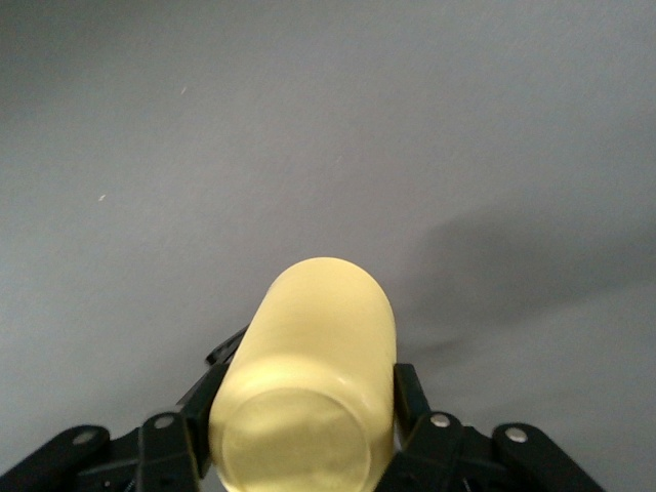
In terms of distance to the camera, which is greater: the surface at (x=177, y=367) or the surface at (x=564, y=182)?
The surface at (x=177, y=367).
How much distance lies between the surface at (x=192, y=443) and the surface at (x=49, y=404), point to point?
17.1 in.
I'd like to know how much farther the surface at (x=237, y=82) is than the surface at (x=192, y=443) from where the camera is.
7.3 in.
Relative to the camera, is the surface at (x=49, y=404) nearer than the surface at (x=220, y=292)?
No.
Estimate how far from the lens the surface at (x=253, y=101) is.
12.0 in.
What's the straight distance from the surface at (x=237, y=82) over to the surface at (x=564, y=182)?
9.7 in.
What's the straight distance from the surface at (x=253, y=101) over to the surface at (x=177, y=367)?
10.1 in.
